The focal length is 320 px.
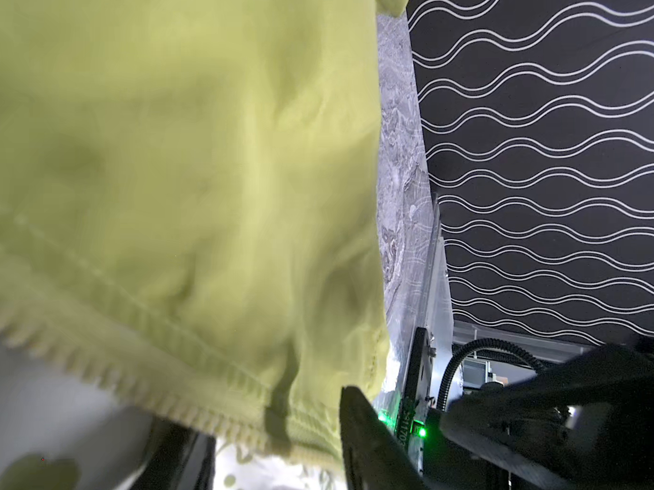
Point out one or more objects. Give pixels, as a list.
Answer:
- zipper (29, 335)

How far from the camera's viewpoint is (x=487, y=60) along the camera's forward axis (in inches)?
14.60

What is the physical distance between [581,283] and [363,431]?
1.914ft

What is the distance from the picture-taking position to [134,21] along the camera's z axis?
0.177 feet

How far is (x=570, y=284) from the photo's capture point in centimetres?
54.8

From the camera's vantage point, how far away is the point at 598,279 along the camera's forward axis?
1.727ft

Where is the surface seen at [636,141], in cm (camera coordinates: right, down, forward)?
(32.7, -10.7, 38.9)

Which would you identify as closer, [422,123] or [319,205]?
[319,205]

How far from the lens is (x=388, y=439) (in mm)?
82

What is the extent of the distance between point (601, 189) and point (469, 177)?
0.141 m

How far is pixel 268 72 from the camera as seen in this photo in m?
0.092

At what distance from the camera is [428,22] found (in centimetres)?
36.2

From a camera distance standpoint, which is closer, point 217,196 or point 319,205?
point 217,196

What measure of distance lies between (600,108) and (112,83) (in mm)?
471

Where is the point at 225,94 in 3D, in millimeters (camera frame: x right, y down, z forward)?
(-26, -36, 75)

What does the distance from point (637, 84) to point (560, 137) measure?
7.0 centimetres

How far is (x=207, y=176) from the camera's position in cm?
7.3
